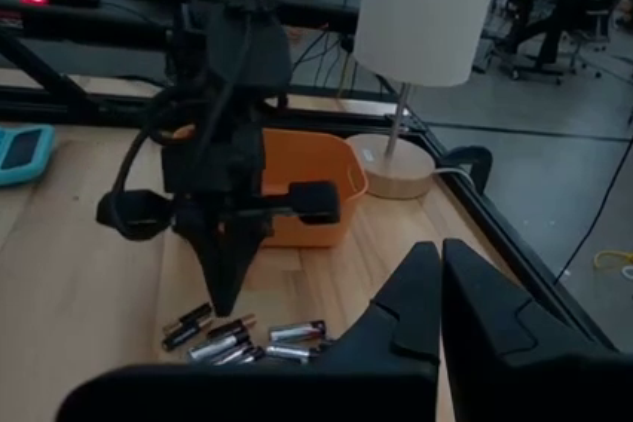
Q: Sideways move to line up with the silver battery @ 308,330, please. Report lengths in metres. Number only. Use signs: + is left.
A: 0.075
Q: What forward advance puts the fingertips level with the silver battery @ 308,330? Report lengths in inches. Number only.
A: 10.0
